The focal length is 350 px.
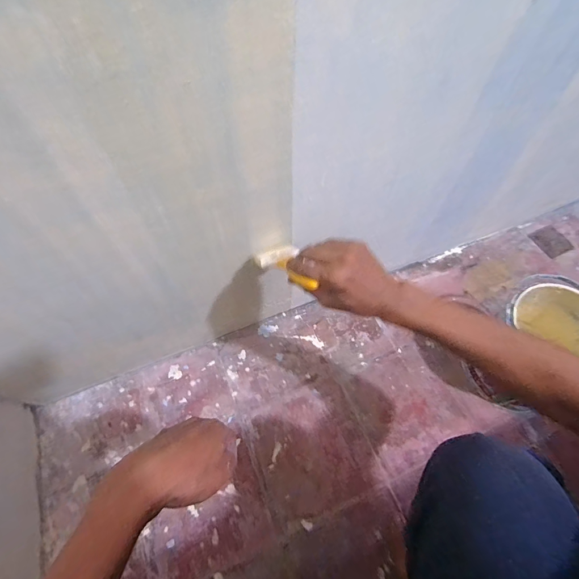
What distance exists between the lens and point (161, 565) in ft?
1.857

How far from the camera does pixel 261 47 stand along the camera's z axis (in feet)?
0.951

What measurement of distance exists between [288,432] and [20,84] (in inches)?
24.08

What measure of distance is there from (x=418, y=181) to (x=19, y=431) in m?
0.772

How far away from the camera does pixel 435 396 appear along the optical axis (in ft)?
2.282

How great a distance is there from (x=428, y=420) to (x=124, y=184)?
0.637 meters

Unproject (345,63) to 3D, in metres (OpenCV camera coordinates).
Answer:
(0.055, -0.224, 0.336)

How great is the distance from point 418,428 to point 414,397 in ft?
0.180

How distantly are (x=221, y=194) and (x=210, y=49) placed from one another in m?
0.163

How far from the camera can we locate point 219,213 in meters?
0.441

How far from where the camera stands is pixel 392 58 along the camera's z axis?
35.1 centimetres

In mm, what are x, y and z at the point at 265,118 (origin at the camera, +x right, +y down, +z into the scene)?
(-24, -174, 348)

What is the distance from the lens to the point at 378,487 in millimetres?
621

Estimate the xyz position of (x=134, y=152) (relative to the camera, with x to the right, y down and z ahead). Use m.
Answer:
(-0.148, -0.131, 0.328)

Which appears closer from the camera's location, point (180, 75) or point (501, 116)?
point (180, 75)

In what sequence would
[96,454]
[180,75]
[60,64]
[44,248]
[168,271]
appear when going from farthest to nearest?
1. [96,454]
2. [168,271]
3. [44,248]
4. [180,75]
5. [60,64]

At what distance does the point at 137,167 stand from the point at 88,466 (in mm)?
548

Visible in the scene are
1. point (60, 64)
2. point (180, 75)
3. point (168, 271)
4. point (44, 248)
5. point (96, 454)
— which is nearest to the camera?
point (60, 64)

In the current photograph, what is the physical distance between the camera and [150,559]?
0.568 meters

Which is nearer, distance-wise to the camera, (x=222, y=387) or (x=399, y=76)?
(x=399, y=76)

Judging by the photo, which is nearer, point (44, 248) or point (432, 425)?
point (44, 248)

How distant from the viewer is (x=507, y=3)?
0.348 meters

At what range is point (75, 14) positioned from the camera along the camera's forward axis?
0.227 meters
